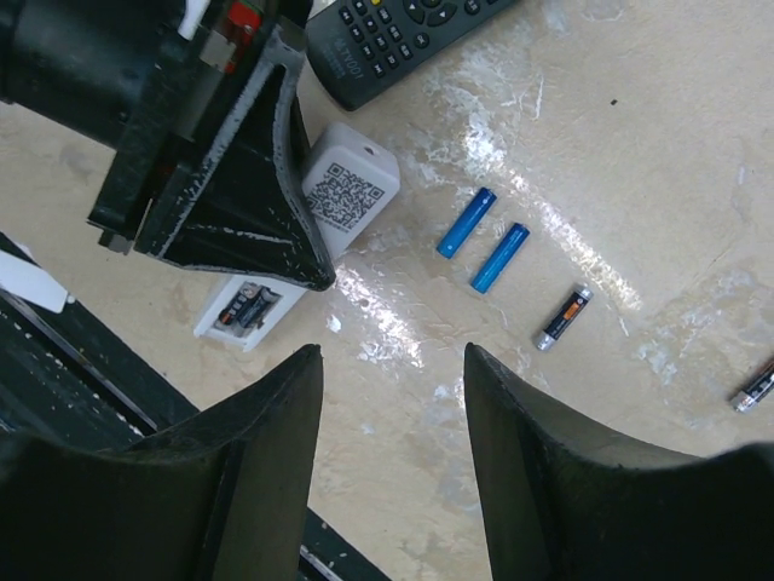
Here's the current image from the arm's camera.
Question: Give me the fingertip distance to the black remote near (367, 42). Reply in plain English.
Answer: The separation between the fingertips and the black remote near (367, 42) measures 0.163 metres.

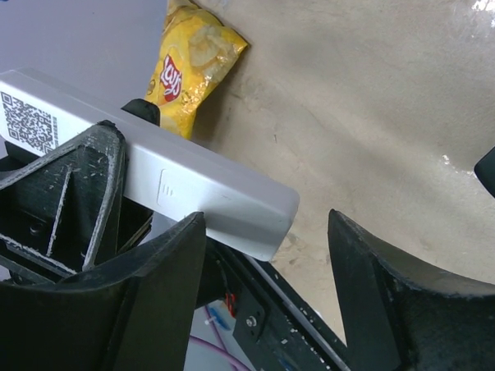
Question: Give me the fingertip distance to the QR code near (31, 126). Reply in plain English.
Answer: The separation between the fingertips and the QR code near (31, 126) measures 0.116 metres.

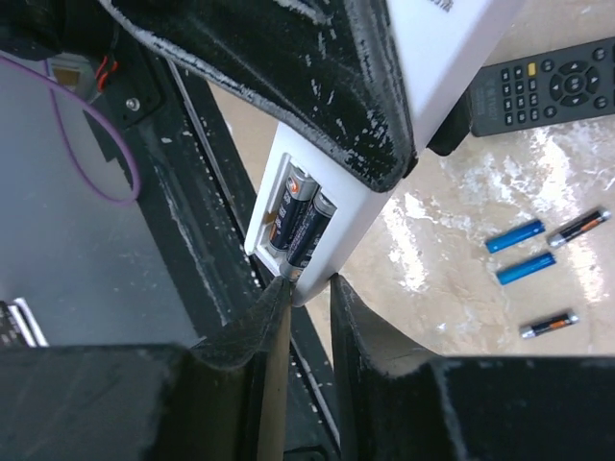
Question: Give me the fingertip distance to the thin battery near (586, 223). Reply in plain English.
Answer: The separation between the fingertips and the thin battery near (586, 223) measures 0.229 metres.

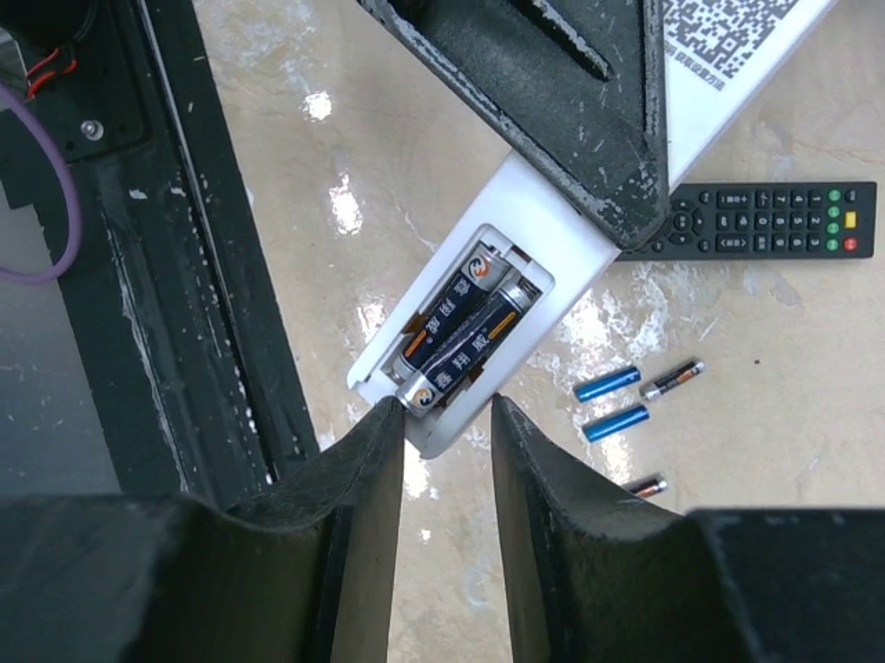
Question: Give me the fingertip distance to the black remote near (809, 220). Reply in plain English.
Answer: The separation between the fingertips and the black remote near (809, 220) measures 0.294 metres.

